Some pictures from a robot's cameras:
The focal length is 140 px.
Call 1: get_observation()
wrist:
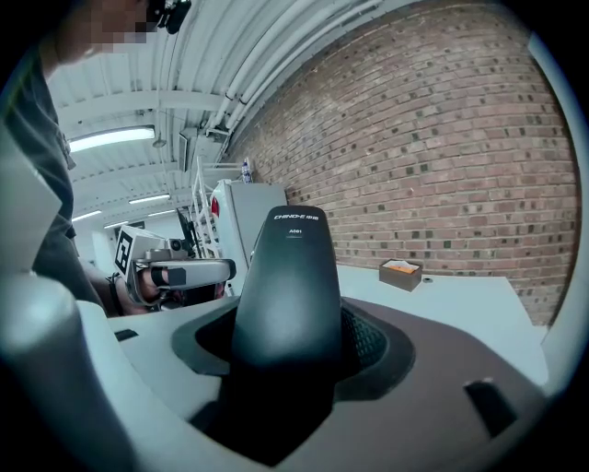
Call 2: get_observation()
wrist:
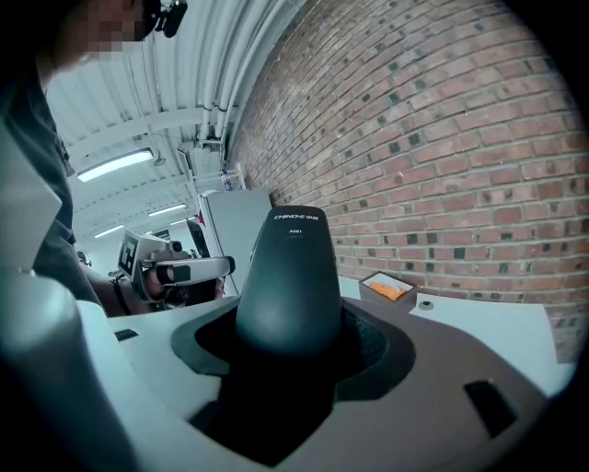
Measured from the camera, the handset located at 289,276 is 88 mm away.
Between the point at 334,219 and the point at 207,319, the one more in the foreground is the point at 207,319.
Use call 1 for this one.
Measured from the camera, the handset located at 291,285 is 84 mm away.
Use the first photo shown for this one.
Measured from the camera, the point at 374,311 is 68 mm away.
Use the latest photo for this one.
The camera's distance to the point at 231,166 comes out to 2305 mm.
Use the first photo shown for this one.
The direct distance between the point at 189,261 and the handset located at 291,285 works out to 123 mm.
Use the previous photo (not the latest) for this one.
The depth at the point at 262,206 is 1085 mm.
